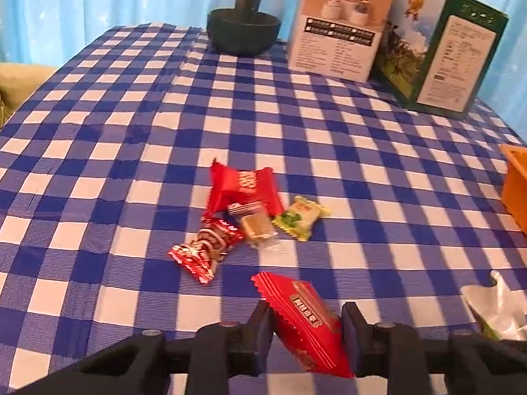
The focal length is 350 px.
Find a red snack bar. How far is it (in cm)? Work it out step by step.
Pixel: (304, 320)
Edge pixels: (279, 337), (331, 312)
Span in pixels = sqrt((331 - 279)^2 + (337 - 312)^2) = 58 px
Actual span: about 2.4 cm
Distance = focal length * actual span / span in pixels = 350 * 2.4 / 58 = 14.5 cm
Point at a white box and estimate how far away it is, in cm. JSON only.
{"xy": [341, 42], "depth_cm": 49.3}
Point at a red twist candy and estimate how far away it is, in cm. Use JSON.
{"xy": [205, 248], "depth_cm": 23.2}
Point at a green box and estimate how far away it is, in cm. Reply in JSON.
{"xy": [445, 61], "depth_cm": 45.1}
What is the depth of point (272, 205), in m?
0.282
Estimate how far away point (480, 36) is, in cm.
42.4
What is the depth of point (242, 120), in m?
0.371
